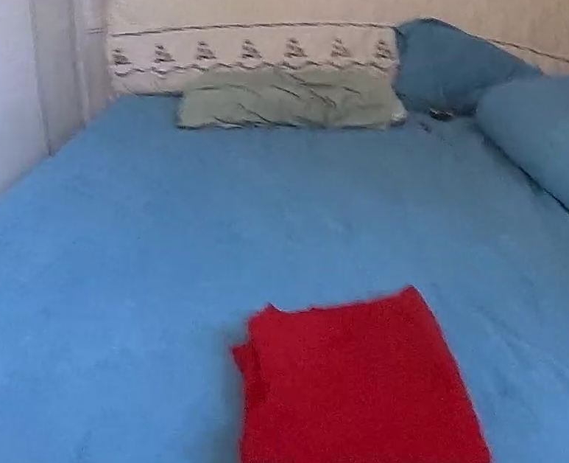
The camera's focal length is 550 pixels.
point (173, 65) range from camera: 1.85 m
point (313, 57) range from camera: 1.83 m
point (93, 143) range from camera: 1.37 m
